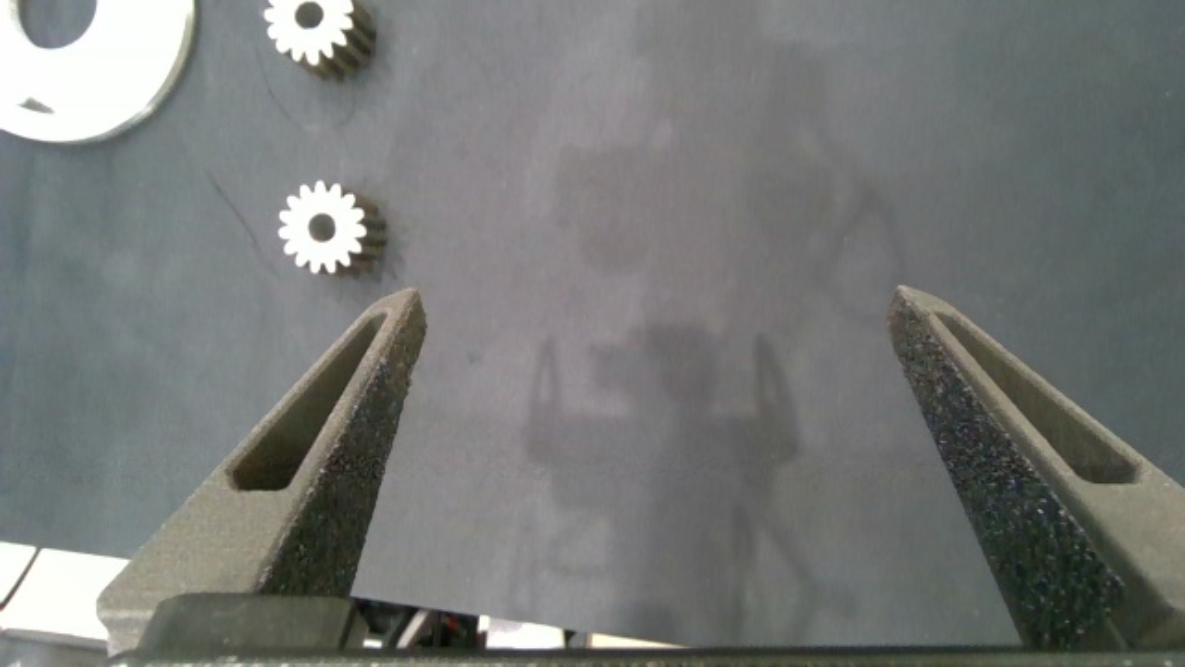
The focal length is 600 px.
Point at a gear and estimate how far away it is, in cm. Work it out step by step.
Location: (323, 47)
Edges: (273, 39), (374, 39)
Size in pixels = 374 − 273 = 101 px
Real size ≈ 4.5 cm
Depth = focal length × real size ÷ size in pixels = 600 × 4.5 ÷ 101 = 26.7 cm
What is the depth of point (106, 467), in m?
0.32
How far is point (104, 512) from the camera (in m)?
0.32
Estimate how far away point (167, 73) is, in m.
0.30
